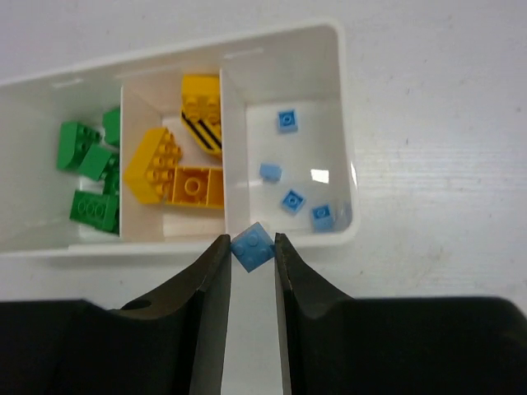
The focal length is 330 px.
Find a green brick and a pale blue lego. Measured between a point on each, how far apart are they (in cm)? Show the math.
Green brick: pixel (77, 137), depth: about 30.8 cm
Pale blue lego: pixel (253, 246), depth: about 14.7 cm
Offset in the image plane: about 19.1 cm
Depth offset = 30.8 - 14.7 = 16.1 cm
Distance = sqrt(offset in the image plane^2 + depth offset^2) = sqrt(19.1^2 + 16.1^2) = 25.0 cm
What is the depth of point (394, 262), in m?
0.265
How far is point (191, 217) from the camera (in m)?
0.306
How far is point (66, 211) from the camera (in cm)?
32.2
